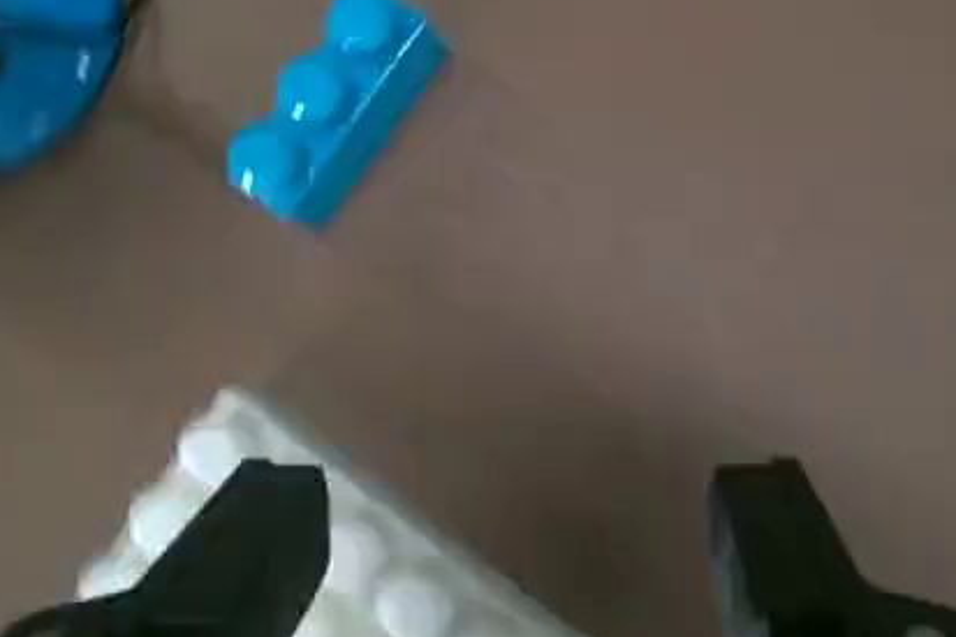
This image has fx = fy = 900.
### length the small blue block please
0.093m.

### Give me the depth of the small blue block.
0.341m.

